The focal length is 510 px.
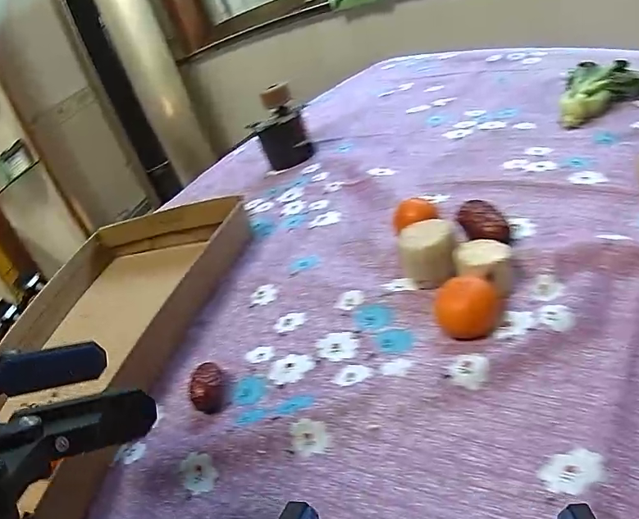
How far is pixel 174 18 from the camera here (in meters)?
2.053

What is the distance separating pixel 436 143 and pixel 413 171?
0.061 metres

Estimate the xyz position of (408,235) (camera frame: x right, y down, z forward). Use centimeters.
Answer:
(5.1, -1.4, 29.5)

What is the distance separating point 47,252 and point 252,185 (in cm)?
189.8

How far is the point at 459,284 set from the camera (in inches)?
9.83

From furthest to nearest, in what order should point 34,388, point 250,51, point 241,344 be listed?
point 250,51 → point 241,344 → point 34,388

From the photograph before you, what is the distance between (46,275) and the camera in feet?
6.801

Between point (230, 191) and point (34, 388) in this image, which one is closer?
point (34, 388)

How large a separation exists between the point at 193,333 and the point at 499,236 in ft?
0.718

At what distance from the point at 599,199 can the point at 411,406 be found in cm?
20.3

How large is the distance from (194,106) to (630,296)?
2.393 meters

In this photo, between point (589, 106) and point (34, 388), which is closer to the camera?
point (34, 388)

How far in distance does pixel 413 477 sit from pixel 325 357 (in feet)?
0.324

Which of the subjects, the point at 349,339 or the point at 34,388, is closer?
the point at 34,388

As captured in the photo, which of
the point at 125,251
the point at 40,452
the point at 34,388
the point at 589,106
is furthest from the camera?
the point at 125,251

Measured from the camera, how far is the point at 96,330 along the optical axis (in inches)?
16.69

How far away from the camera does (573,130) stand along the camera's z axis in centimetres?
41.2

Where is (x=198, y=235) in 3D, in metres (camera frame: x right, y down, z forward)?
(-0.116, -0.026, 0.477)

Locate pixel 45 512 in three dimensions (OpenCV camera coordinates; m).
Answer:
(-0.164, 0.126, 0.230)

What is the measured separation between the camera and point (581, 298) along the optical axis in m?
0.236

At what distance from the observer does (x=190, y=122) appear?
82.85 inches

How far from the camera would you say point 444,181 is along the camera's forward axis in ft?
1.311

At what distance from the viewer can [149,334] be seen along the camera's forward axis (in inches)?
12.60
